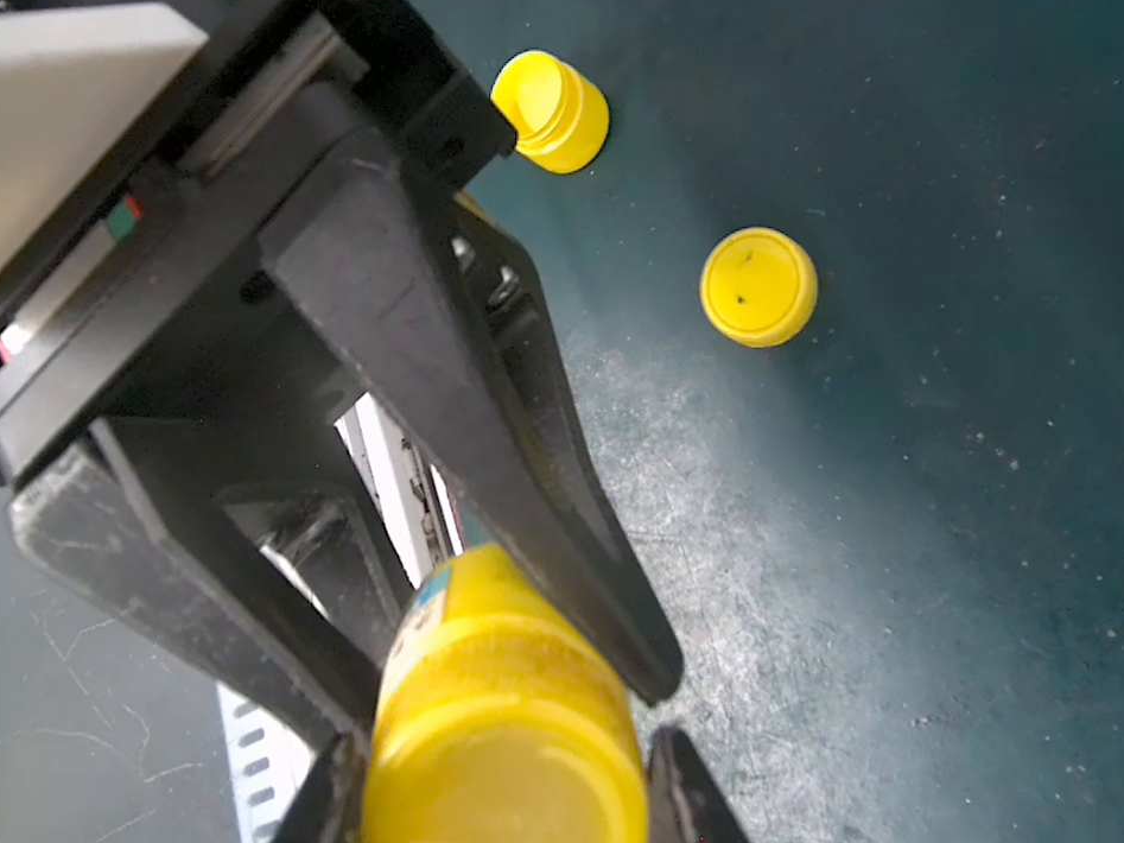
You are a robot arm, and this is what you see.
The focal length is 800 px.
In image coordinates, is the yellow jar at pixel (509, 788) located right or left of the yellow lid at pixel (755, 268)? Left.
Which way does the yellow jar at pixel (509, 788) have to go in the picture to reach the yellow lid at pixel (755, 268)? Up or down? Up.
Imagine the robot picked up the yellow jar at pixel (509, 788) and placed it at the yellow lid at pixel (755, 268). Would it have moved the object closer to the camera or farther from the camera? Farther.
